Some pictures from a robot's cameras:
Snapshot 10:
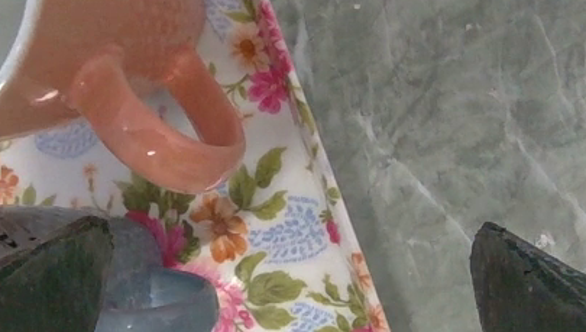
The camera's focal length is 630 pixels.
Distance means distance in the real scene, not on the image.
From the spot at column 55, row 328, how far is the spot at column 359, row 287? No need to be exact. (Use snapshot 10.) Approximately 110 mm.
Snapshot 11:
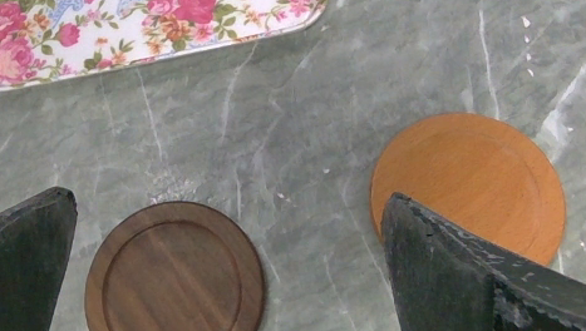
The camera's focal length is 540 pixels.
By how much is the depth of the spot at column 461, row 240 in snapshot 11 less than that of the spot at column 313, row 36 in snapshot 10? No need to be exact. 107 mm.
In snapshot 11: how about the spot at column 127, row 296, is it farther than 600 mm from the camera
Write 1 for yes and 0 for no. 0
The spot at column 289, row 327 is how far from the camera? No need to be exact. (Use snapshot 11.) Approximately 264 mm.
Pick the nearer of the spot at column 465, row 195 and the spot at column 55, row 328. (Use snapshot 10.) The spot at column 55, row 328.
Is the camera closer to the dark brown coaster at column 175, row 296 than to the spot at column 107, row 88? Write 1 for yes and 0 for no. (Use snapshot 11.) 1
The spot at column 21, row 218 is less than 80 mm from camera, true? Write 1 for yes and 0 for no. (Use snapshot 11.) 0
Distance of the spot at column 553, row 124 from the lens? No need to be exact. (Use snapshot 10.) Approximately 194 mm.
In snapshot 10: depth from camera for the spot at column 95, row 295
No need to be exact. Approximately 143 mm.
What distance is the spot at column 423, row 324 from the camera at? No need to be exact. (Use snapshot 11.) Approximately 117 mm.
